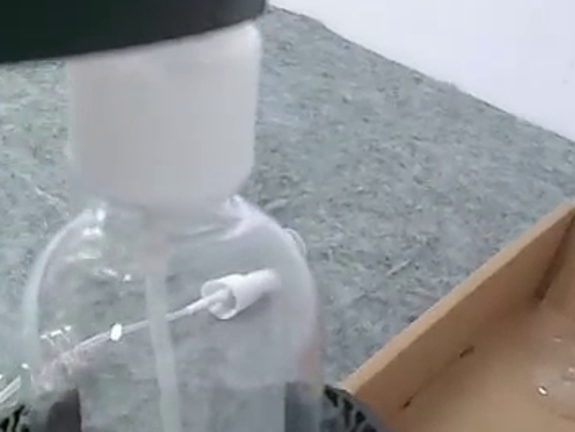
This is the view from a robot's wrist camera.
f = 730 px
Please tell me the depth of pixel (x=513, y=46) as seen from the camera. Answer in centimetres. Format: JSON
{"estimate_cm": 45.5}

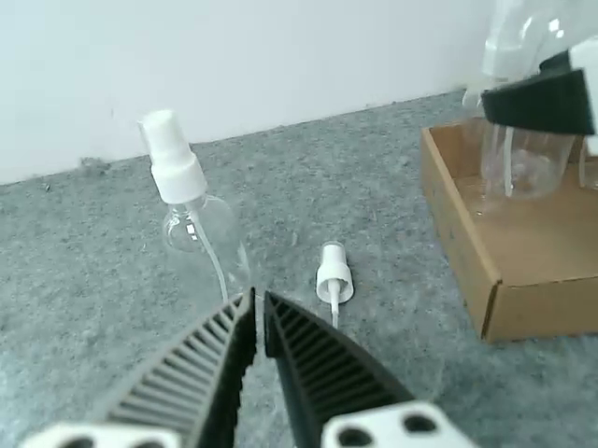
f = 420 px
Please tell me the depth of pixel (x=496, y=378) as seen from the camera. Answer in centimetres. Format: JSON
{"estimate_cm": 26.0}

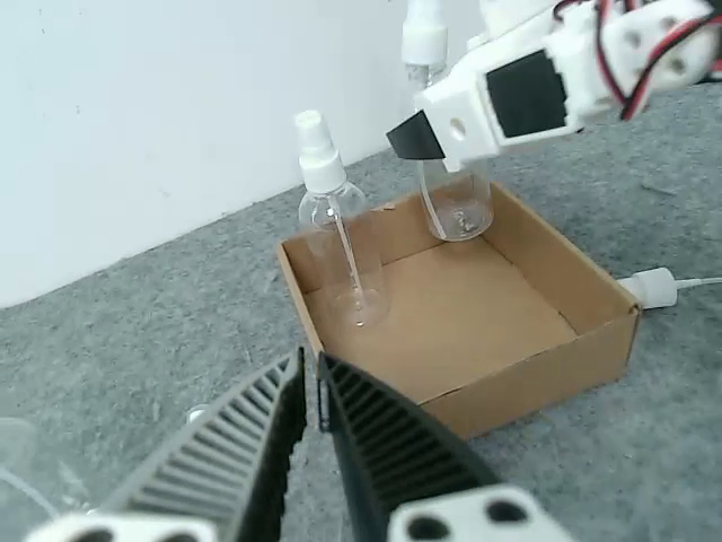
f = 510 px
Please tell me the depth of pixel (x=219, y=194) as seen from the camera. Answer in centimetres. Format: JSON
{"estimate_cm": 46.8}

